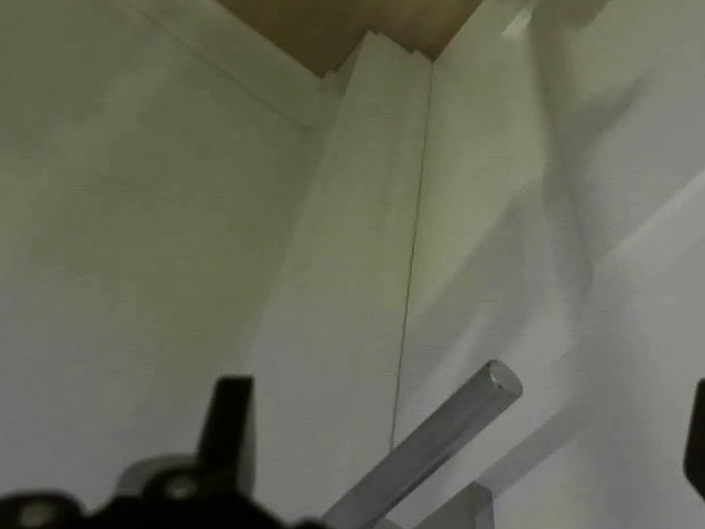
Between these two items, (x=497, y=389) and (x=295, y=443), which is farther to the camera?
(x=295, y=443)

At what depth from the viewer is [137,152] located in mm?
843

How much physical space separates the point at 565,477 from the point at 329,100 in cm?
91.4

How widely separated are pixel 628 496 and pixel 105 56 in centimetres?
82.0

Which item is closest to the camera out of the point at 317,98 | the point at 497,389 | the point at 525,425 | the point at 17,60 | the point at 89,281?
the point at 497,389

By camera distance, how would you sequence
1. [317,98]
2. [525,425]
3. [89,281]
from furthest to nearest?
[317,98]
[89,281]
[525,425]

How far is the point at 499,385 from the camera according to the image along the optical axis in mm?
296

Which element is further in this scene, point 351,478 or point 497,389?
point 351,478

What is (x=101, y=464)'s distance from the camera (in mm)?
534

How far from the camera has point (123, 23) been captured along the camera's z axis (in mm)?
1051

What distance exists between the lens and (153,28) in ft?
3.582

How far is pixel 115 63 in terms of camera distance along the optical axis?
0.957 meters

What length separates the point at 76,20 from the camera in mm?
983

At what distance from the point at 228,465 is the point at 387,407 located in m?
0.426

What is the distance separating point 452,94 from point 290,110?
25.6 cm

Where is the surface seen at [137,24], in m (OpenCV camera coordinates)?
(-0.282, -0.311, 1.067)

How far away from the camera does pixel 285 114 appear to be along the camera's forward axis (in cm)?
112.6

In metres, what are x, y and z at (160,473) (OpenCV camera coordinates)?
(-0.028, 0.031, 0.116)

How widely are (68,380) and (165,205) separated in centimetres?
27.4

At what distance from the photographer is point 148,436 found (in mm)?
574

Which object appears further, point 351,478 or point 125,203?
point 125,203

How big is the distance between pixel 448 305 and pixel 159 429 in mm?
231

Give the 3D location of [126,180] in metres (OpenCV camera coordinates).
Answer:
(-0.224, -0.083, 0.796)
